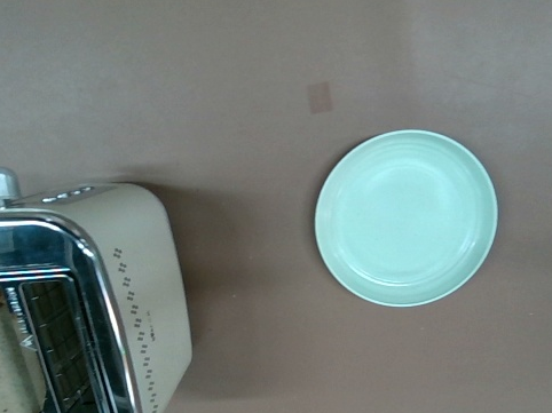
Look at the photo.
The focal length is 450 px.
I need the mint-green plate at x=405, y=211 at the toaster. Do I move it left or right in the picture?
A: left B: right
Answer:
A: left
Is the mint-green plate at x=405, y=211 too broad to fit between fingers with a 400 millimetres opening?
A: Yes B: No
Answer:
B: No
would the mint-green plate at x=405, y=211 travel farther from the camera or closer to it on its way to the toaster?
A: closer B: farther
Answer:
A: closer
